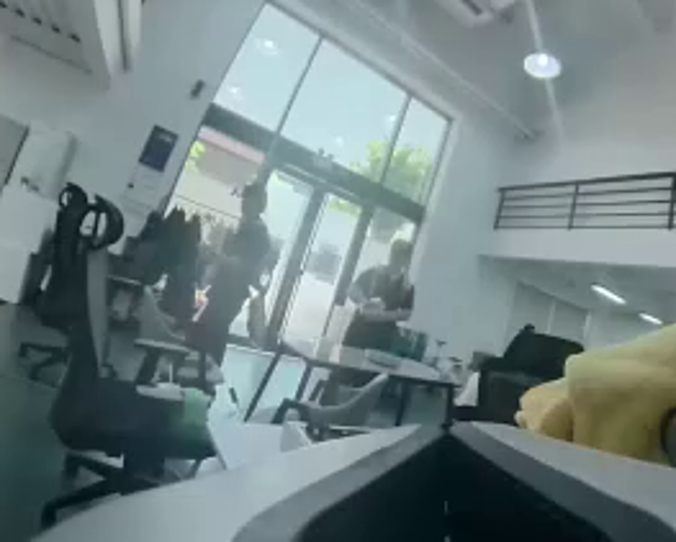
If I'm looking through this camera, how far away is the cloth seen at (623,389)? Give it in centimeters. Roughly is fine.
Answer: 11 cm.
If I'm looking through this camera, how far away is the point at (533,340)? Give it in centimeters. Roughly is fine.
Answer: 147 cm.
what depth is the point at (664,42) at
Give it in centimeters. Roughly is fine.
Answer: 339 cm.
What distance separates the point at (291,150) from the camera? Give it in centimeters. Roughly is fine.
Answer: 500 cm.
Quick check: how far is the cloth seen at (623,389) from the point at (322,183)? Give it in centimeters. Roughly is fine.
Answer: 523 cm.
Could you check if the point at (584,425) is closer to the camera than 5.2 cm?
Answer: No.
